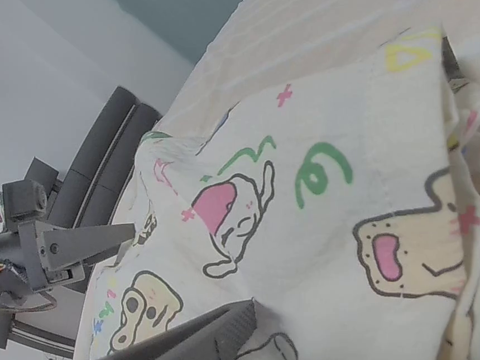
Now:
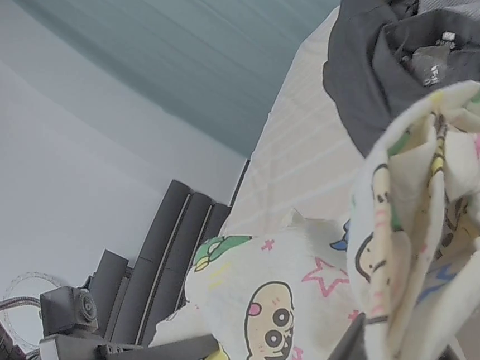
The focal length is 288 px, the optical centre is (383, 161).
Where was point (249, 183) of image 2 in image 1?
[199, 70]
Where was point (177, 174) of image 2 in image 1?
[124, 81]
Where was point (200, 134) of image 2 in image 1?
[156, 39]
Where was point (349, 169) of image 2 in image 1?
[361, 13]
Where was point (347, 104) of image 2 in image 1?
out of view
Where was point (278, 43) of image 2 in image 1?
out of view
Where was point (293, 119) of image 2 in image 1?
out of view
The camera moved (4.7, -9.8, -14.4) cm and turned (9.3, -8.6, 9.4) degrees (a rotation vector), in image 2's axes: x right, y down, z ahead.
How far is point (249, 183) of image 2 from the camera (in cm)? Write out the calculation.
Match in image 1: (199, 70)
Lens distortion: too large to triangulate
Estimated depth ≈ 72.1 cm
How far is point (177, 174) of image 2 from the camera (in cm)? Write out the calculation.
Match in image 1: (124, 81)
Lens distortion: too large to triangulate
Estimated depth ≈ 181.6 cm
